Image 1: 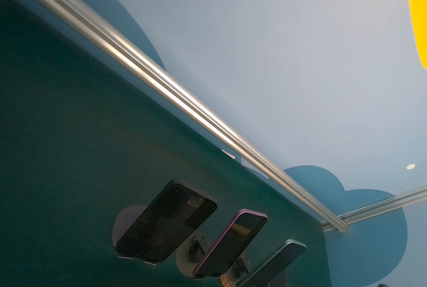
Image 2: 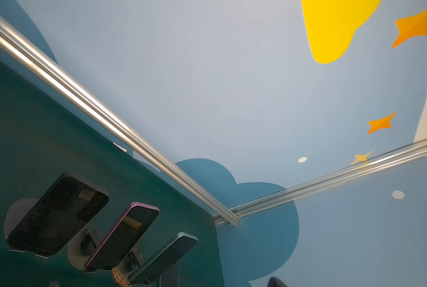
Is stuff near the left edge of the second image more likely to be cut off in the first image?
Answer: no
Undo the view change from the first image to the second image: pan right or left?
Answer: left
